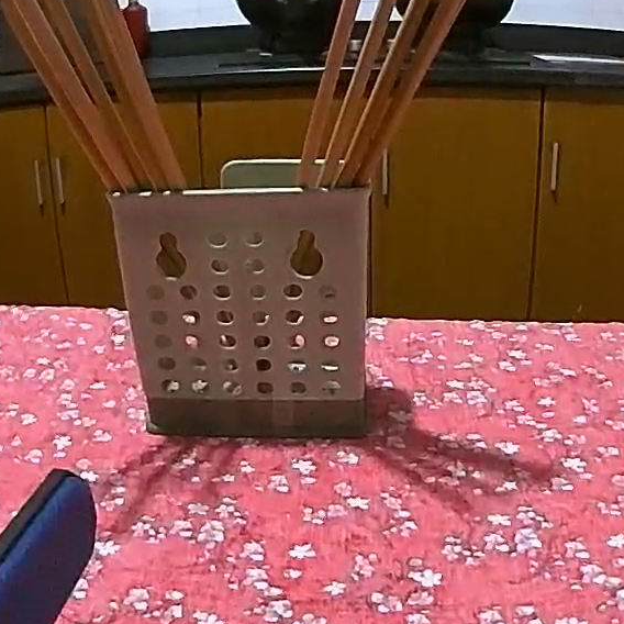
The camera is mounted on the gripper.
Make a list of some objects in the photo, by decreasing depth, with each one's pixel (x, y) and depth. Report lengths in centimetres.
1. wooden cabinet: [455, 195], 151.8 cm
2. beige perforated utensil holder: [247, 307], 34.7 cm

